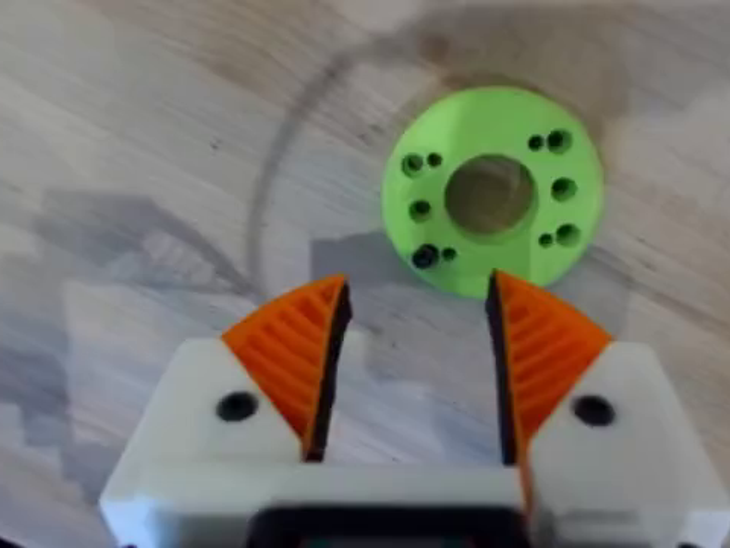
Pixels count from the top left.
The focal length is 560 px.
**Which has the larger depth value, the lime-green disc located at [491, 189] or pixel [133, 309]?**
pixel [133, 309]

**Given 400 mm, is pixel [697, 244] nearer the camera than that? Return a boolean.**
True

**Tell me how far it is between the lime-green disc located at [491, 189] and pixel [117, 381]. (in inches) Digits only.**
8.5

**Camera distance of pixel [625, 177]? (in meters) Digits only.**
0.233

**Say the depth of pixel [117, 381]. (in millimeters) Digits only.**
302

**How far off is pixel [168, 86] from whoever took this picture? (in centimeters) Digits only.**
24.9

